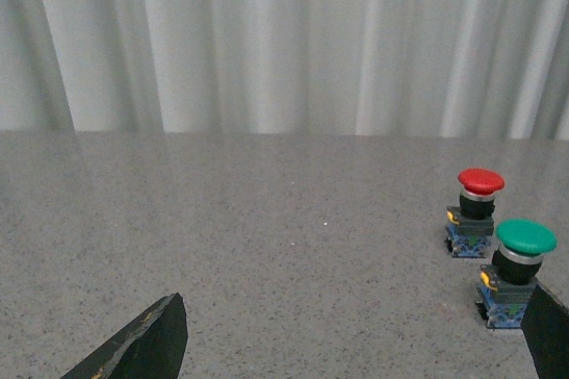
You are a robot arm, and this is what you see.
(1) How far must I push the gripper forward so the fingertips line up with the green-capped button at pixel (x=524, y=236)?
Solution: 15.2 centimeters.
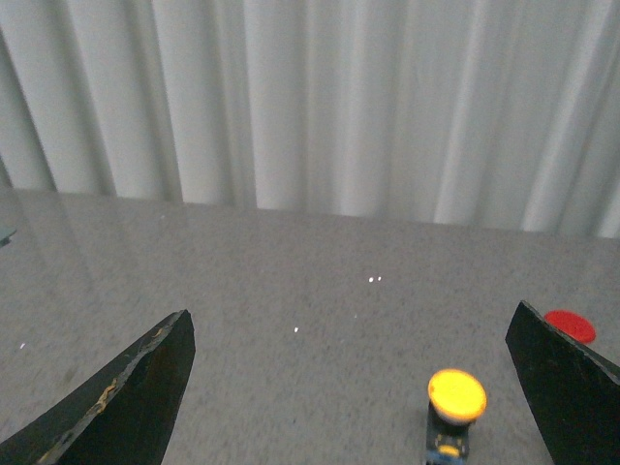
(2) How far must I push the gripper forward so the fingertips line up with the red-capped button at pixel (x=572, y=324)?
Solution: 16.4 centimeters.
